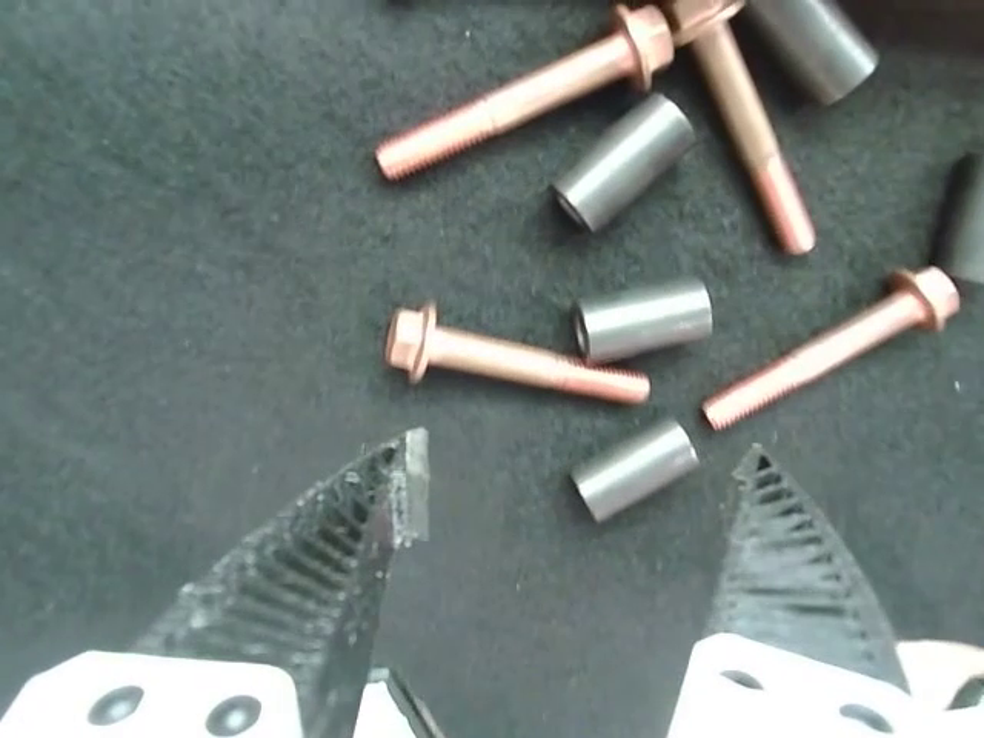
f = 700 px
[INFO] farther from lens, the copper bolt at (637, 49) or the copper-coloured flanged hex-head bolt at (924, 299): copper-coloured flanged hex-head bolt
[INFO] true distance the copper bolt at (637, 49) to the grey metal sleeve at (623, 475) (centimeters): 10.5
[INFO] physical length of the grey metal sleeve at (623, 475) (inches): 1.3
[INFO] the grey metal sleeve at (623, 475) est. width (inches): 0.6
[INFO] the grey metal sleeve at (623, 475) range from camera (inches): 7.4
